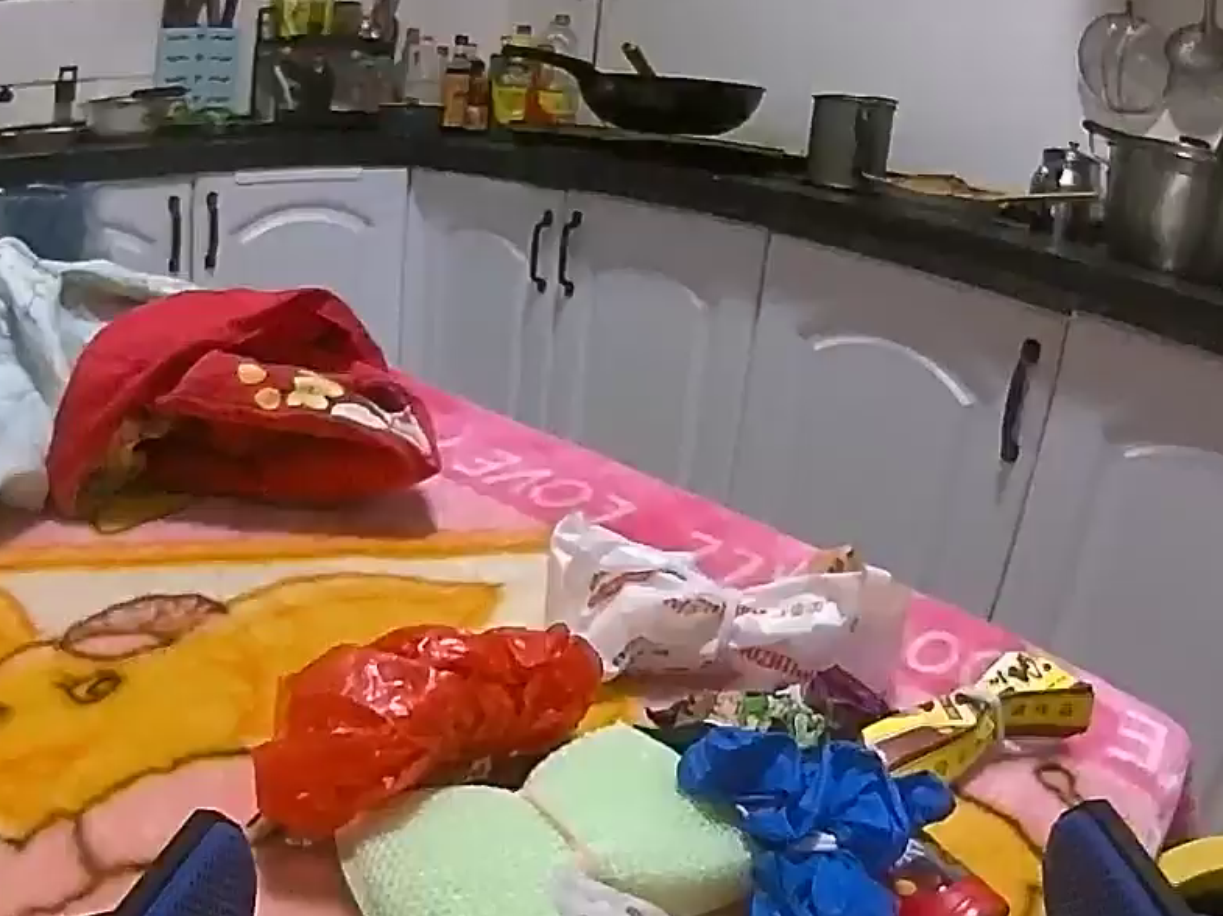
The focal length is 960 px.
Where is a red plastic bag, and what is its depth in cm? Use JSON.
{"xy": [390, 715], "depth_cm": 27.3}
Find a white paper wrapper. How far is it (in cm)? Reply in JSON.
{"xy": [641, 603], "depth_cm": 39.7}
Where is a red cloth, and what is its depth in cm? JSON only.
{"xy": [209, 391], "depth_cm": 46.9}
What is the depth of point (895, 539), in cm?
106.2
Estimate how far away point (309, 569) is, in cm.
46.9
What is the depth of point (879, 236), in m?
0.970
